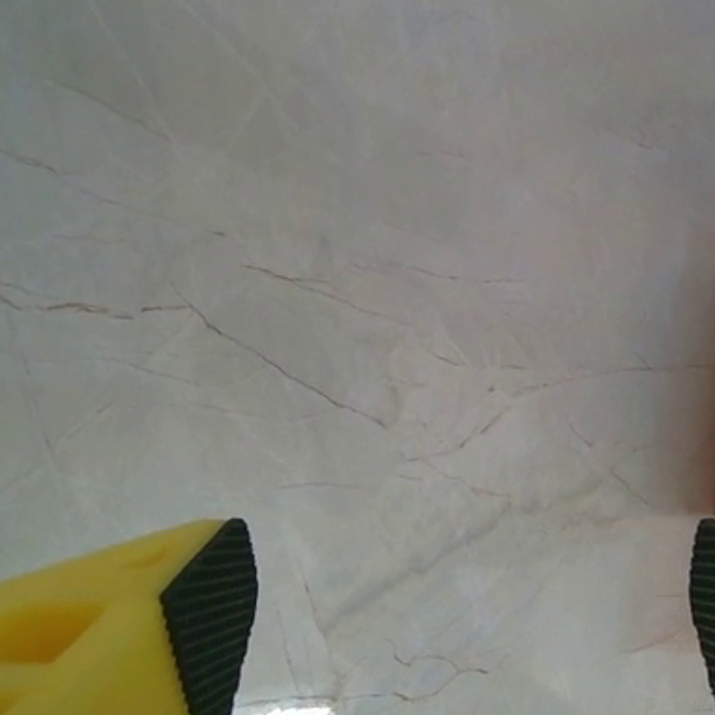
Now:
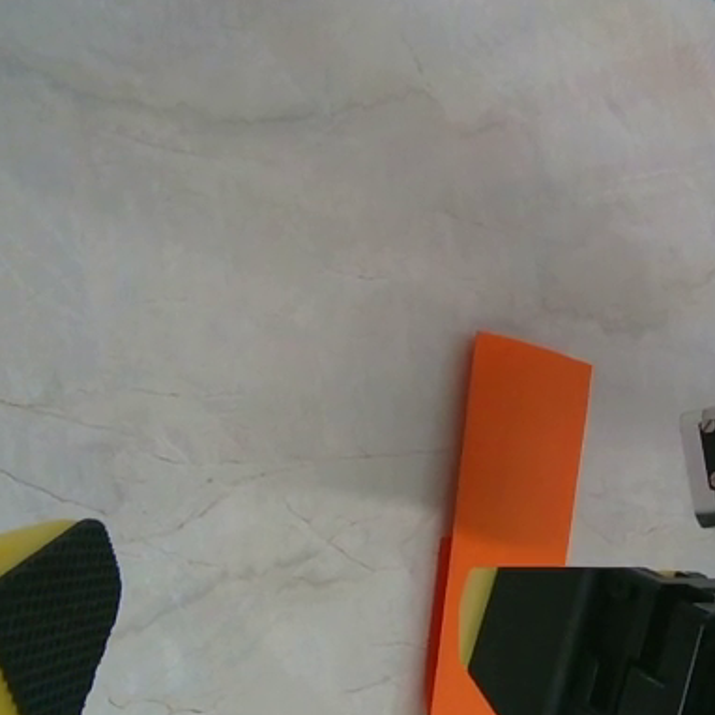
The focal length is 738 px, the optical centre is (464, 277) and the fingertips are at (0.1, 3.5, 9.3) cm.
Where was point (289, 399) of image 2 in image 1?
[570, 293]
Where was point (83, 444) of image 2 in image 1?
[357, 334]
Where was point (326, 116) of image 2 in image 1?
out of view
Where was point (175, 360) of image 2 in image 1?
[452, 233]
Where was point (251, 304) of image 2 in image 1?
[530, 168]
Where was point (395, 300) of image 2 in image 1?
[673, 177]
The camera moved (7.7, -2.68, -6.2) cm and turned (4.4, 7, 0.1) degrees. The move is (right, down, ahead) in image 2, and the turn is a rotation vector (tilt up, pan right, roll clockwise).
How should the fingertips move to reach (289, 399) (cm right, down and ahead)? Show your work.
Match in image 1: (570, 293)
Lens distortion: small
Without the rotation = (570, 293) rotated by (-4.4, -7, -0.1) degrees = (479, 349)
Disparity in x = 479 − 289 = 190 px
Pixels from centre = 479 − 464 = 15 px
Depth = (focal length × move right − pixels from centre × move ahead) / disparity = (738 × 7.7 − 15 × (-6.2)) / 190 = (5682.6 − (-93)) / 190 = 5775.6 / 190 = 30.4 cm
Right of the camera = (x − centre x) × depth / focal length = (289 − 464) × 30.4 / 738 = -7.2 cm
Down from the camera = (y − centre y) × depth / focal length = (399 − 277) × 30.4 / 738 = 5.0 cm
Offset = (right, down, depth) − fingertips = (-7.2, 5.0, 30.4) − (0.1, 3.5, 9.3) = (-7.3, 1.5, 21.1) cm
Between the fingers? no
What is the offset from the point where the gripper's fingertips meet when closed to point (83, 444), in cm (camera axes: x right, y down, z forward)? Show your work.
Match in image 1: (357, 334)
Lens distortion: small
Without the rotation = (357, 334) rotated by (-4.4, -7, -0.1) degrees = (261, 394)
Disparity in x = 261 − 83 = 178 px
Pixels from centre = 261 − 464 = -203 px
Depth = (focal length × move right − pixels from centre × move ahead) / disparity = (738 × 7.7 − (-203) × (-6.2)) / 178 = (5682.6 − 1258.6) / 178 = 4424 / 178 = 24.9 cm
Right of the camera ≈ -13.1 cm
Down from the camera ≈ 5.7 cm
Offset = (right, down, depth) − fingertips = (-13.1, 5.7, 24.9) − (0.1, 3.5, 9.3) = (-13.2, 2.2, 15.6) cm
Between the fingers? no
